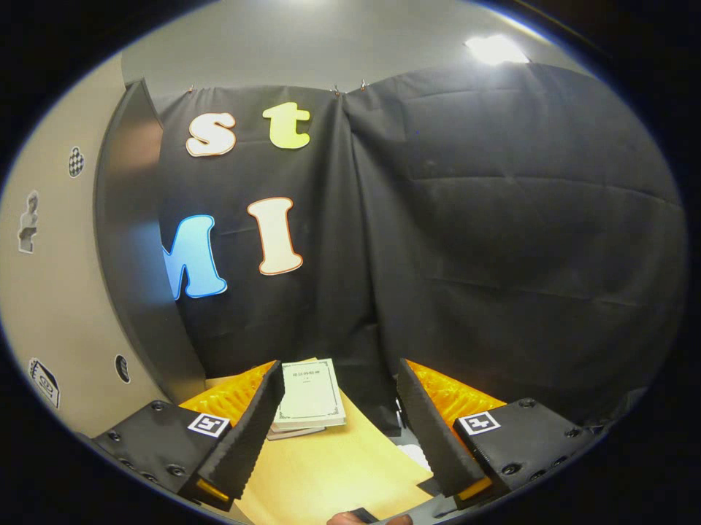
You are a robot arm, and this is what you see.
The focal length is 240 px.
### Quick one: depth of the point at <509, 349> in m? Answer in a sentence.
The z-distance from the camera to the point at <509, 349> is 0.568 m.

### Compared with the point at <369, 115>, is the point at <188, 319> farther from the camera?
No

### Quick one: depth of the point at <474, 317> in m? Answer in a sentence.
Seen from the camera, the point at <474, 317> lies at a depth of 0.654 m.

### Of the point at <223, 237> and the point at <293, 297>, which one is farther from the camera? Answer in a sentence.
In this photo, of the point at <293, 297> and the point at <223, 237>, the more distant one is the point at <293, 297>.

### distance from camera to the point at <169, 252> in m? Answer in a sentence.
From the viewpoint of this photo, the point at <169, 252> is 0.600 m away.

### Distance of the point at <188, 319> relative to the point at <223, 237> in m? Answer in a sentence.
The distance from the point at <223, 237> to the point at <188, 319> is 0.356 m.

### Distance of the point at <509, 349> relative to the point at <369, 115> in m? Answer in a sentence.
The distance separating the point at <369, 115> and the point at <509, 349> is roughly 1.132 m.

